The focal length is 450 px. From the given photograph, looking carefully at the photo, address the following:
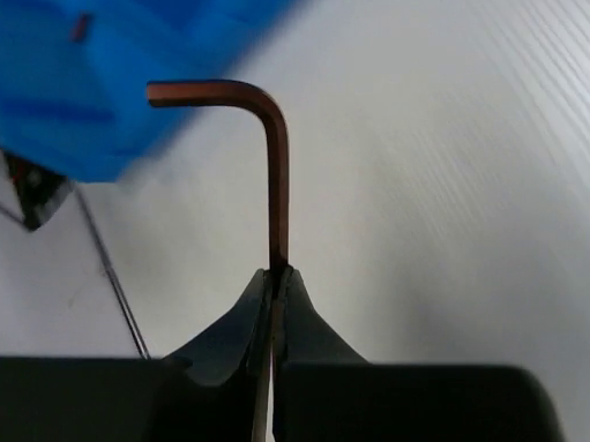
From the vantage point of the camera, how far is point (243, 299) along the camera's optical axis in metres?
0.11

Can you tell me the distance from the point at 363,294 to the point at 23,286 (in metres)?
0.46

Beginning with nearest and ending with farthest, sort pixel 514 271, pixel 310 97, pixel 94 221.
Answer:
1. pixel 514 271
2. pixel 310 97
3. pixel 94 221

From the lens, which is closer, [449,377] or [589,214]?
[449,377]

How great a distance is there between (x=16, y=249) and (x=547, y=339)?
58.5 centimetres

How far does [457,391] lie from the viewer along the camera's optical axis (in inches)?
1.27

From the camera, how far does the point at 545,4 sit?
24.1 cm

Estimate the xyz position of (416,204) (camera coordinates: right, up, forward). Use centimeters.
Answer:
(7.7, 1.0, 28.6)

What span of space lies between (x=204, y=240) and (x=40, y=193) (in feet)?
0.84

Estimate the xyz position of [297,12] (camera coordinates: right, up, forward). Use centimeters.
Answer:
(0.2, 15.0, 32.5)

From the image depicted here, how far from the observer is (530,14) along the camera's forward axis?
24.5cm

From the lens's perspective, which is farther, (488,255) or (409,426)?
(488,255)

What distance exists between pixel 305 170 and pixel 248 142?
0.186 ft

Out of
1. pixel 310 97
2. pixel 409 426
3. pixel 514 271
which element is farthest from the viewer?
pixel 310 97

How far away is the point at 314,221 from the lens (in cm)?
32.8

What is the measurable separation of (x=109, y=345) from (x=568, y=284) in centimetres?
42.2

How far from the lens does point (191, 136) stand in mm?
391

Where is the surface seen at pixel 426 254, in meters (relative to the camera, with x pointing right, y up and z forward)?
(0.083, -0.021, 0.284)

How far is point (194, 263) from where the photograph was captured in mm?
398

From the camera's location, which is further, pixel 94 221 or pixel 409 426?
pixel 94 221

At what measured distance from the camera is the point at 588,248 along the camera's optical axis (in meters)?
0.24

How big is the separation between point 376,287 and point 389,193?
0.210 ft

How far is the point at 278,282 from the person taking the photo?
0.13 metres
